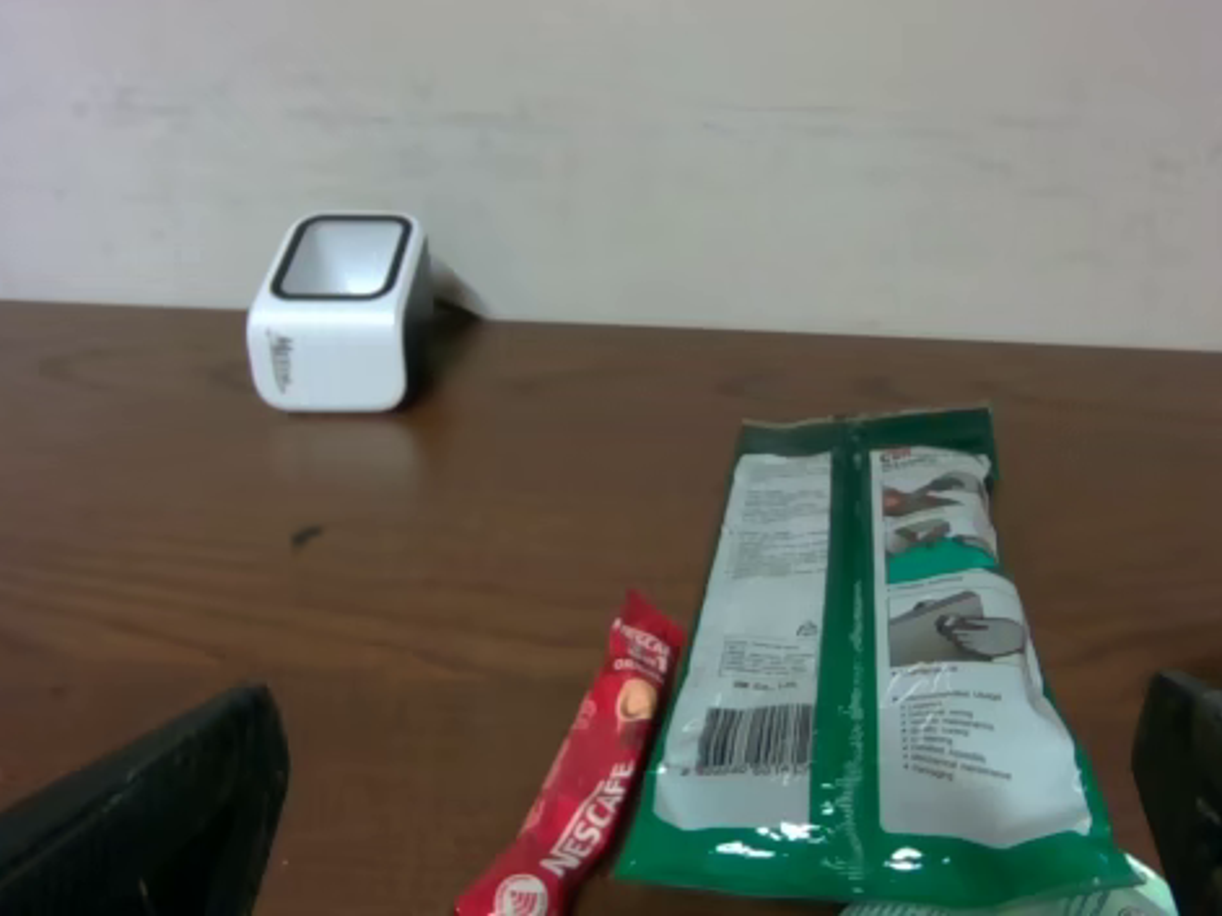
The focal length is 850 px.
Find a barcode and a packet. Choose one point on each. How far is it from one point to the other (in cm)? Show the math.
Barcode: pixel (758, 738), depth ~ 27.0 cm
Packet: pixel (867, 774), depth ~ 25.0 cm
Gap in the image plane ~ 3.1 cm
Depth gap = 27.0 - 25.0 = 2.0 cm
Total distance = sqrt(gap in the image plane**2 + depth gap**2) = sqrt(3.1**2 + 2.0**2) = 3.7 cm
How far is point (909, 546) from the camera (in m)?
0.346
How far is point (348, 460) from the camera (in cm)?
45.6
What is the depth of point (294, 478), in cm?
44.0
